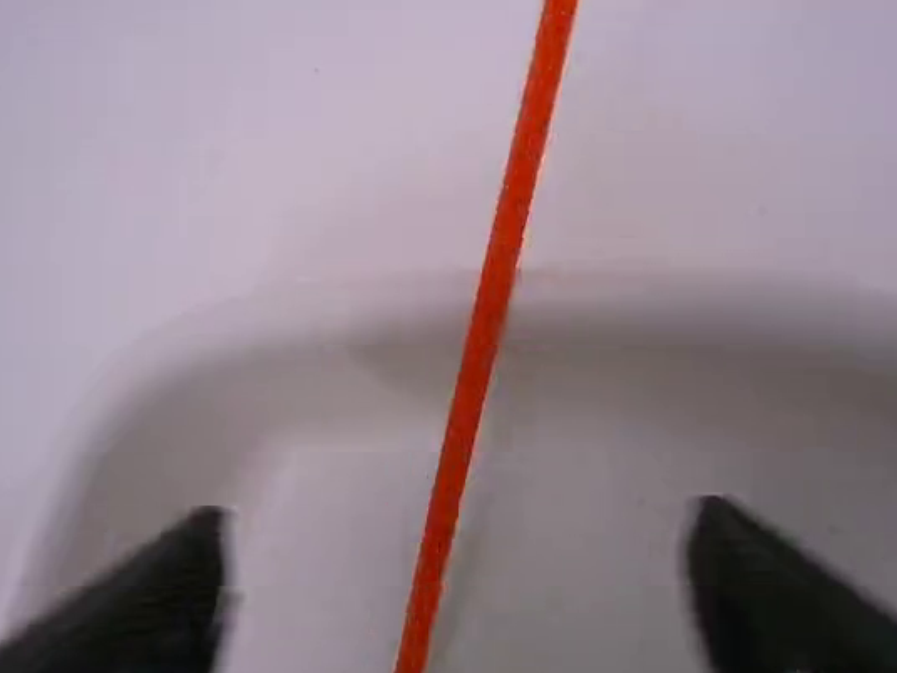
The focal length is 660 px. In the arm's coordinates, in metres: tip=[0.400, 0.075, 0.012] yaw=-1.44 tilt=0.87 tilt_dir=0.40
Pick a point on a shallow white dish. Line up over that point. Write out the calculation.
Shallow white dish: at (825, 407)
Spot straight below the gripper: (535, 544)
Gap right in the picture ≈ 0.060 m
Gap up in the picture ≈ 0.024 m
Picture right, in the arm's axes = (cos(yaw), sin(yaw)) = (cos(-1.44), sin(-1.44)) = (0.130, -0.991)
Picture up, in the arm's axes = (-sin(yaw), cos(yaw)) = (0.991, 0.130)
Move = gap right × picture right + gap up × picture up = 0.060 × (0.130, -0.991) + 0.024 × (0.991, 0.130) = (0.032, -0.056) m
New position = tip + move = (0.400, 0.075) + (0.032, -0.056) = (0.432, 0.019) m
Distance to move = √(0.032² + (-0.056)²) = 0.064 m
Lined up before moving (within 0.02 m)? 0.064 ≥ 0.02, so no
